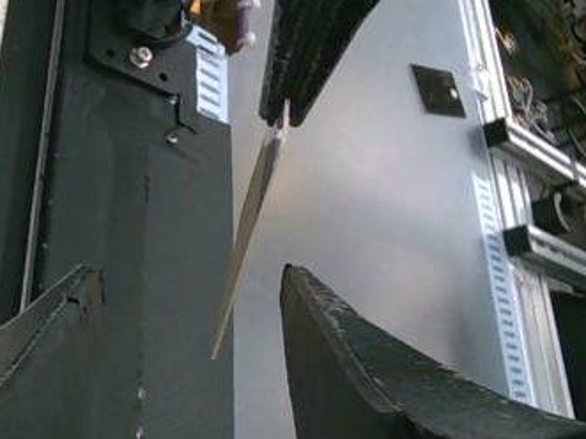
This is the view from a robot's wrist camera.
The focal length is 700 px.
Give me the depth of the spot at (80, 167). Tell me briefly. I'd say 0.376m.
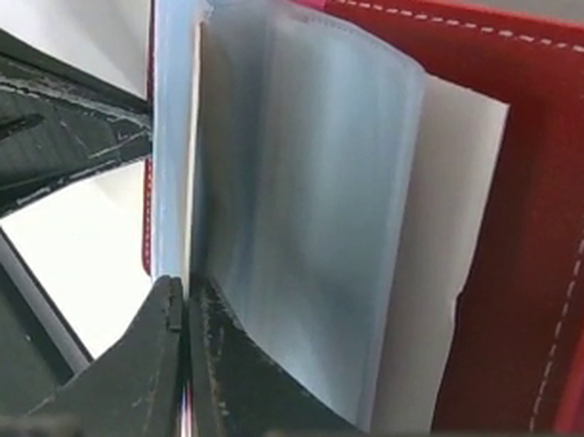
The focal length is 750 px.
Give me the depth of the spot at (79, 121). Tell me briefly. I'd say 0.202m.
